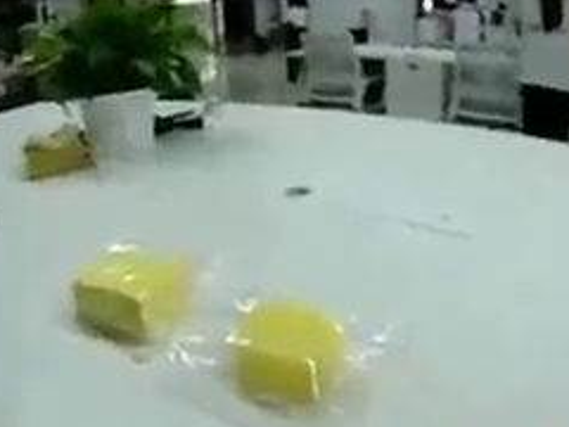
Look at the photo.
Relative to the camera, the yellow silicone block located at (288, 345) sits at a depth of 32.8 cm.
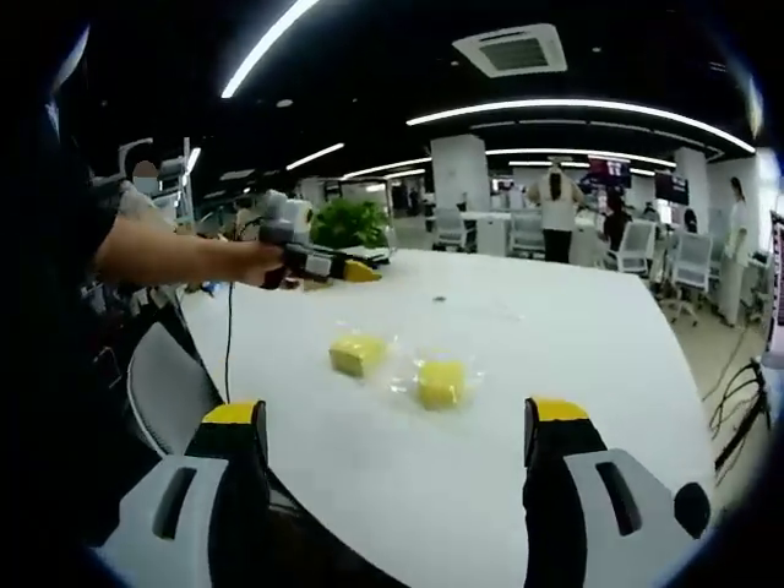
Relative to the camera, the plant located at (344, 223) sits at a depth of 92.7 cm.
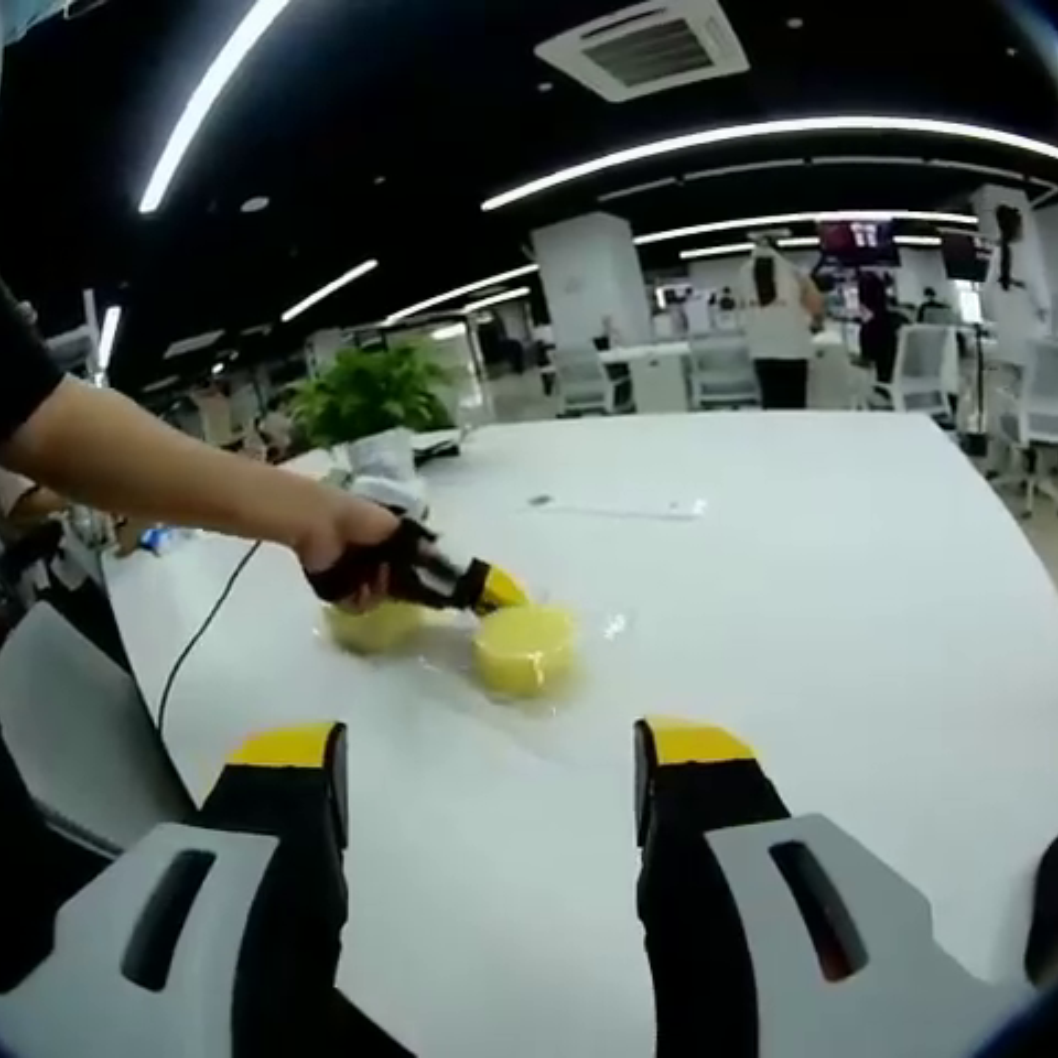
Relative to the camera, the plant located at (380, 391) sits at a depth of 91.2 cm.
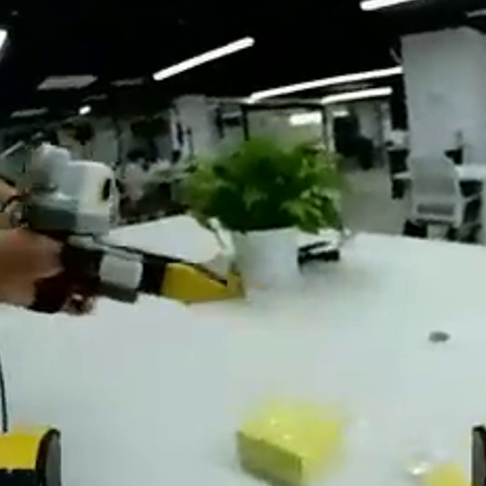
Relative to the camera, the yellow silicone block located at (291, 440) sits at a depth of 38.3 cm.
